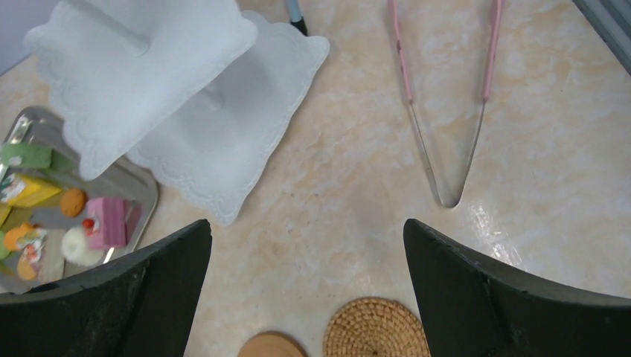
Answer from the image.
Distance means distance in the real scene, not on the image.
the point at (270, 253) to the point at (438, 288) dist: 28.0 centimetres
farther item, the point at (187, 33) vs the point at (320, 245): the point at (320, 245)
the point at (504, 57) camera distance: 32.5 centimetres
